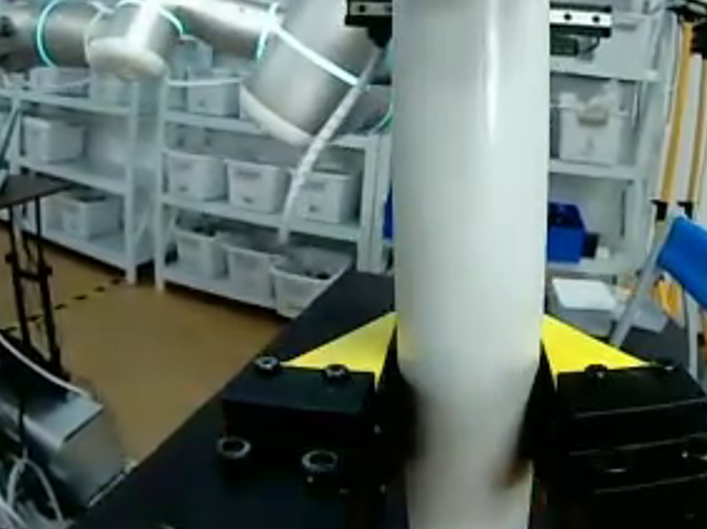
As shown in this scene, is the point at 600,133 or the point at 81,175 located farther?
the point at 81,175

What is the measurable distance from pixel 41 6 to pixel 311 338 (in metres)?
0.75

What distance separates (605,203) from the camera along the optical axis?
247.1cm

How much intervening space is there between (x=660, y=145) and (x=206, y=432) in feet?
6.66

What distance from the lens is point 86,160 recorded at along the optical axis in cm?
325.2

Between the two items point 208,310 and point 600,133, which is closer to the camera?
point 600,133

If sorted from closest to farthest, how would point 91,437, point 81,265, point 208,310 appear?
1. point 91,437
2. point 208,310
3. point 81,265

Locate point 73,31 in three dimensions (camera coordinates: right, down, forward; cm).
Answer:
(-48.8, -34.0, 72.9)

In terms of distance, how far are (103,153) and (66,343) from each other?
166.2 centimetres

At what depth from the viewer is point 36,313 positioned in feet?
7.41

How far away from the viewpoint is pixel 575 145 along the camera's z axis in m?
1.94

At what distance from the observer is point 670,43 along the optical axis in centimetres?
179.5

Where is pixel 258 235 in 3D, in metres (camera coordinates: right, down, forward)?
(-0.511, -0.138, 2.818)

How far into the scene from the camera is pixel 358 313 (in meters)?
0.95

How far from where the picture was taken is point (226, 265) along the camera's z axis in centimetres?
273.8

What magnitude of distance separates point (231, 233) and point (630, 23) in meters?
2.21

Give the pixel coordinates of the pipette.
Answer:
(465, 248)

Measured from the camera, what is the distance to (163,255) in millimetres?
2782
